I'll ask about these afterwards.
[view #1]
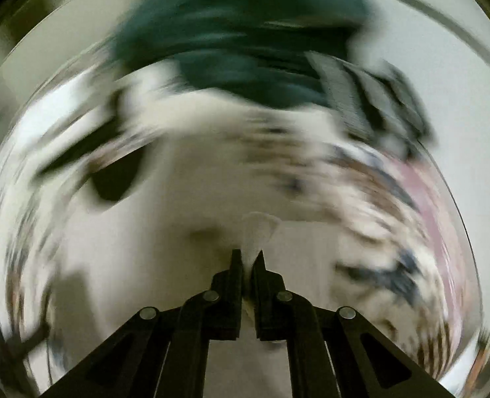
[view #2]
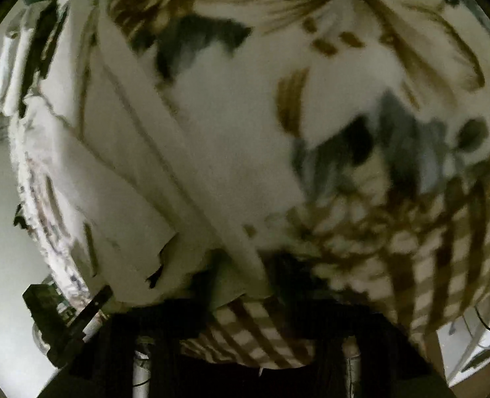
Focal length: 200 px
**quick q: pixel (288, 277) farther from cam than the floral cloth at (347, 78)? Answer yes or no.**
yes

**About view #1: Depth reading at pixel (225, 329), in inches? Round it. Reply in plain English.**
Pixel (225, 329) lies at roughly 2 inches from the camera.

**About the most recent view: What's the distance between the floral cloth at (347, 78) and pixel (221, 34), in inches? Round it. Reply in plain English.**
The actual distance between the floral cloth at (347, 78) and pixel (221, 34) is close to 2 inches.

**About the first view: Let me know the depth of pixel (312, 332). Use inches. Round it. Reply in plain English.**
The depth of pixel (312, 332) is 2 inches.

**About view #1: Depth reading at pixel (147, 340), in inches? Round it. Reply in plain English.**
Measured from the camera, pixel (147, 340) is 2 inches away.

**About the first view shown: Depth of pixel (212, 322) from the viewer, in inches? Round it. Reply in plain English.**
Pixel (212, 322) is at a depth of 2 inches.

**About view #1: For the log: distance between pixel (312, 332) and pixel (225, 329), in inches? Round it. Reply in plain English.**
In the real scene, pixel (312, 332) and pixel (225, 329) are separated by 1 inch, point to point.

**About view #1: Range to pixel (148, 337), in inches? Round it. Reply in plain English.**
Pixel (148, 337) has a depth from the camera of 2 inches.

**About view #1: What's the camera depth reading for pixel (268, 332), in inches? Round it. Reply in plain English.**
The depth of pixel (268, 332) is 2 inches.

